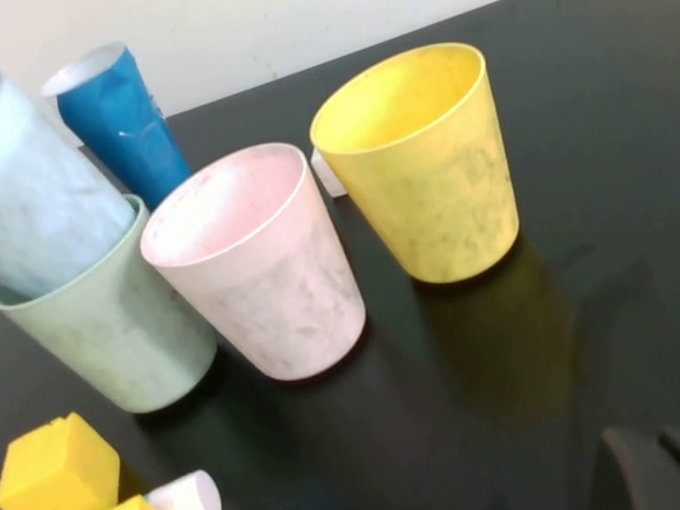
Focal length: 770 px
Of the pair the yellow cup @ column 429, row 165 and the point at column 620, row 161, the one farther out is the point at column 620, row 161.
